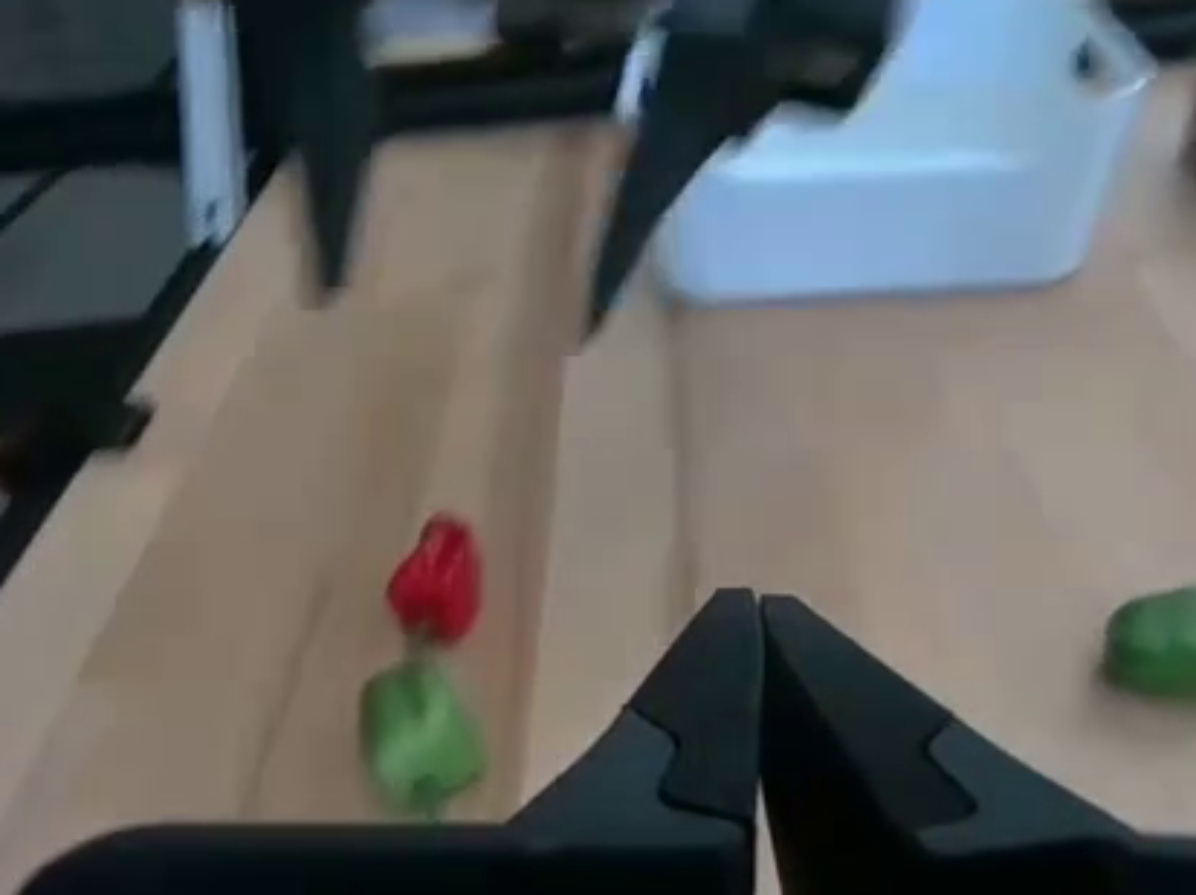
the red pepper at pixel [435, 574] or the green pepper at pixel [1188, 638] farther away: The red pepper
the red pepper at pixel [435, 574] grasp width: 1.0 inches
